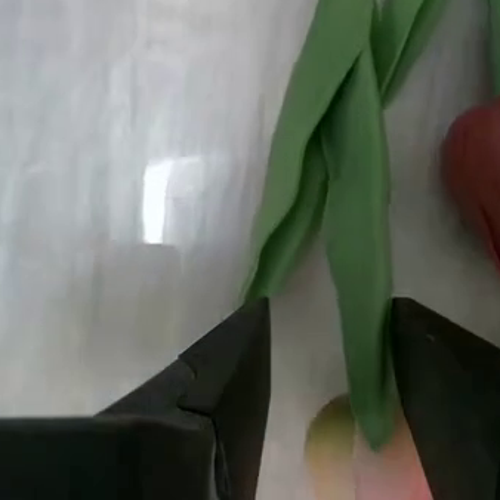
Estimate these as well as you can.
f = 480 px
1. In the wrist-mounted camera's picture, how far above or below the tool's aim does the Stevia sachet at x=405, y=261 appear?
not in view
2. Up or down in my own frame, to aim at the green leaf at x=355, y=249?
up
